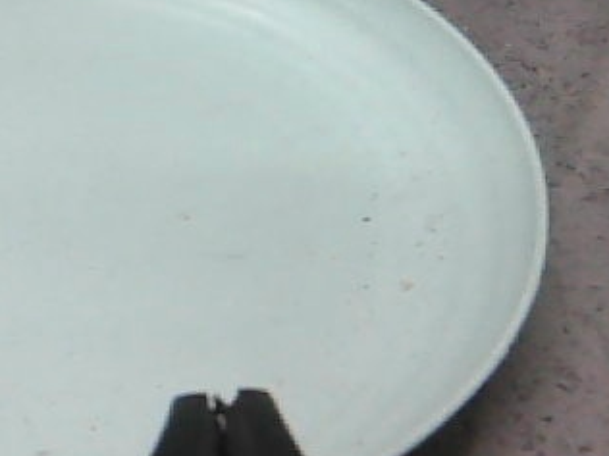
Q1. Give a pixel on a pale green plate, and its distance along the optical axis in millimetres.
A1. <76, 210>, 210 mm

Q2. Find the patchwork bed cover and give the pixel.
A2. Patchwork bed cover not visible

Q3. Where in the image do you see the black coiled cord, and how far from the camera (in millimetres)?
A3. No black coiled cord in view

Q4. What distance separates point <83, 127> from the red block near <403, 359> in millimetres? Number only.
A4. Red block not found

